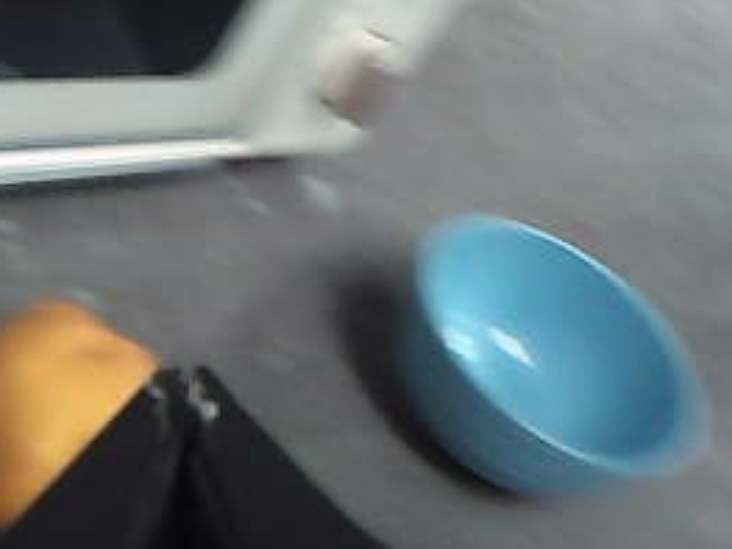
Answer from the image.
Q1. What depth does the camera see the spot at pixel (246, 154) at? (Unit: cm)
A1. Roughly 53.5 cm.

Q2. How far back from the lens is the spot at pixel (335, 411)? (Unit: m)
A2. Roughly 0.501 m.

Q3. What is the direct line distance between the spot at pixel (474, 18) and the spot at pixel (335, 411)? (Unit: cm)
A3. Roughly 36.8 cm.

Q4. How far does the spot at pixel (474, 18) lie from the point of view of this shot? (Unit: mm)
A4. Roughly 790 mm.

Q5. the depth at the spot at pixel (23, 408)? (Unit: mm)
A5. Roughly 364 mm.

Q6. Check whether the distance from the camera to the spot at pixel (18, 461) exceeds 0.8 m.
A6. No.

